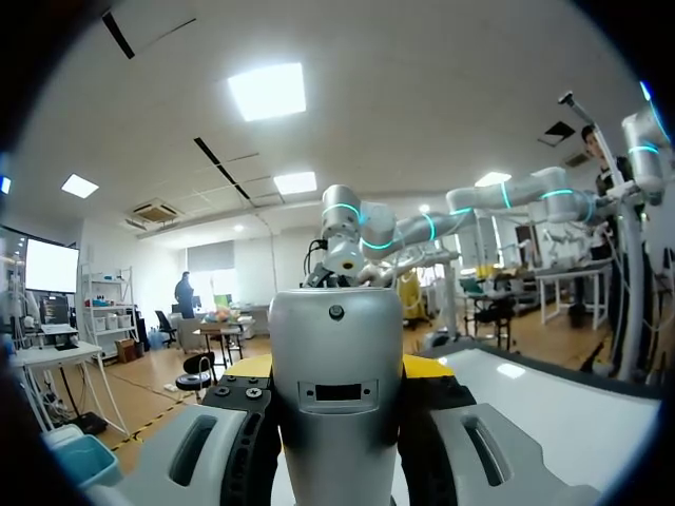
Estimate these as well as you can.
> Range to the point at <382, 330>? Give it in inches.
3.0in or so.
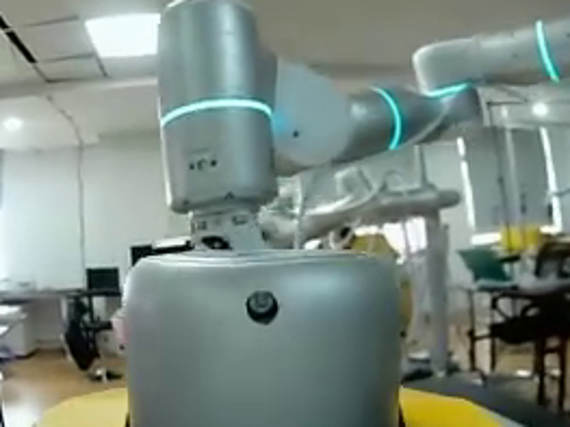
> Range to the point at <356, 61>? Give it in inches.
153.6in or so.
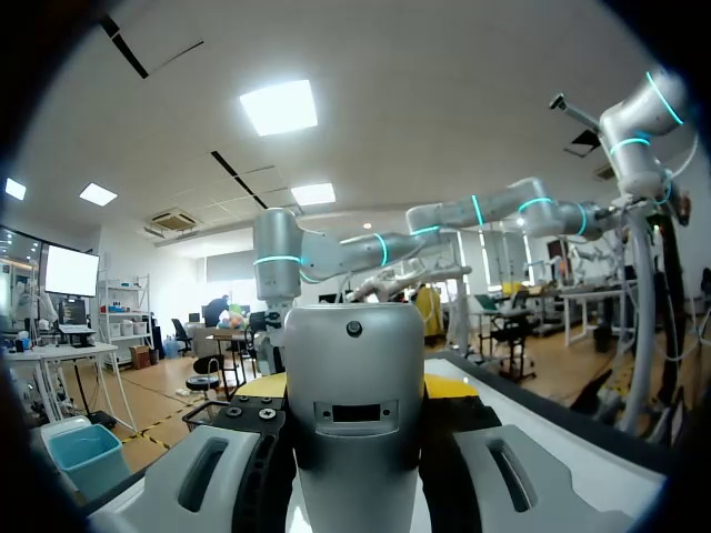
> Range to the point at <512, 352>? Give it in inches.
74.4in or so.
